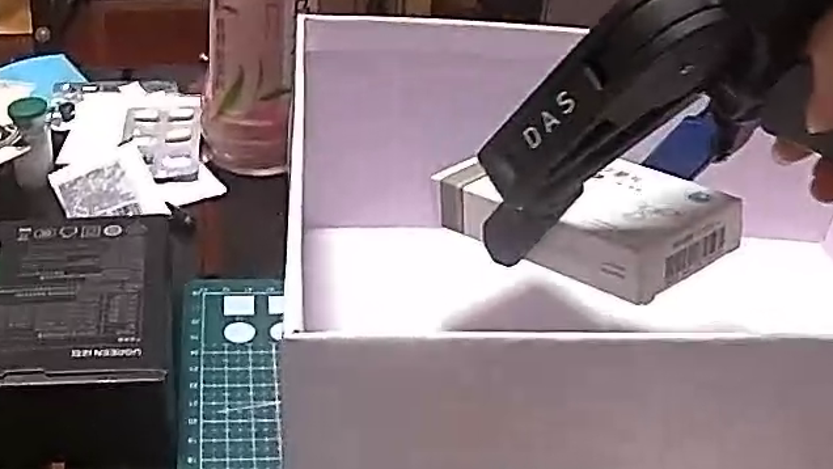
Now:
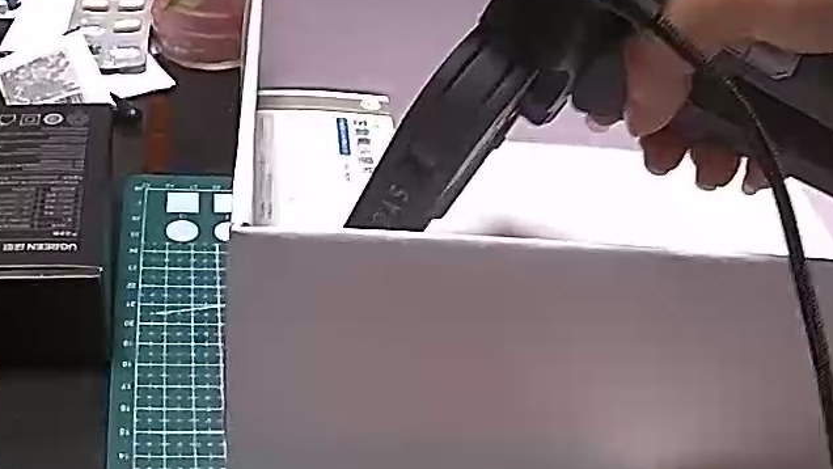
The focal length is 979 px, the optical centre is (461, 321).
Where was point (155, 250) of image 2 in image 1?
[214, 352]
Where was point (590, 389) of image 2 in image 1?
[624, 468]
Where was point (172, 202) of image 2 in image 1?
[228, 305]
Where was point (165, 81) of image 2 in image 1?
[217, 188]
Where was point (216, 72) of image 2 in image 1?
[265, 178]
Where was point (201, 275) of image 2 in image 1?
[258, 374]
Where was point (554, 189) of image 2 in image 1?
hidden
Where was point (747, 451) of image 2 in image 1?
out of view
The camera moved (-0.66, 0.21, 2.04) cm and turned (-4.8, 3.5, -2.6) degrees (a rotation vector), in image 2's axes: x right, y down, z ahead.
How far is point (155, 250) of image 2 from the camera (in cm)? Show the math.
Match in image 1: (214, 352)
Lens distortion: too large to triangulate
Estimated depth ≈ 36.6 cm
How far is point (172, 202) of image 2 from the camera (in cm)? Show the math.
Match in image 1: (228, 305)
Lens distortion: too large to triangulate
Estimated depth ≈ 38.8 cm
